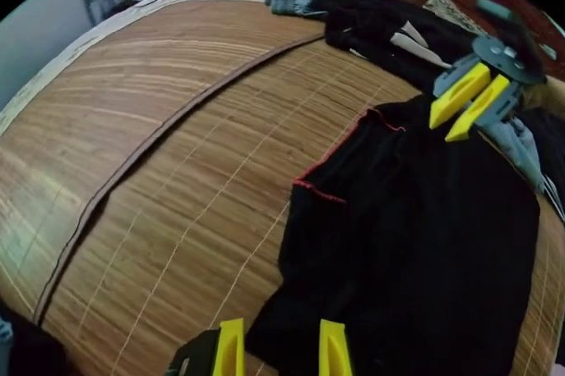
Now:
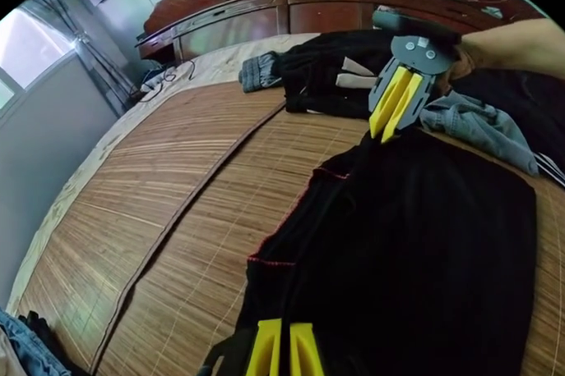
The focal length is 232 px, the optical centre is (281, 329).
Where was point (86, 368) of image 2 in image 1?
[29, 315]
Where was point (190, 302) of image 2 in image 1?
[201, 222]
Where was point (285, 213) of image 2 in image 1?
[334, 142]
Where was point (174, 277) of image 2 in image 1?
[175, 188]
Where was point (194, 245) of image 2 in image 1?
[207, 151]
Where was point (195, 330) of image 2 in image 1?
[209, 262]
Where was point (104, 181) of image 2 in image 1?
[72, 79]
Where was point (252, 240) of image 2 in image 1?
[293, 161]
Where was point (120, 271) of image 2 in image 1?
[86, 175]
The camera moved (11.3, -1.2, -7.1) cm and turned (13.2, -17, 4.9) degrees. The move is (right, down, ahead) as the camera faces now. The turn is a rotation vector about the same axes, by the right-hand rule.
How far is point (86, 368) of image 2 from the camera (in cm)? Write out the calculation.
Match in image 1: (29, 315)
Lens distortion: too large to triangulate
Depth: about 34.7 cm
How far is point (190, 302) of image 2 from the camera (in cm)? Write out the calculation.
Match in image 1: (201, 222)
Lens distortion: too large to triangulate
Depth: about 32.2 cm
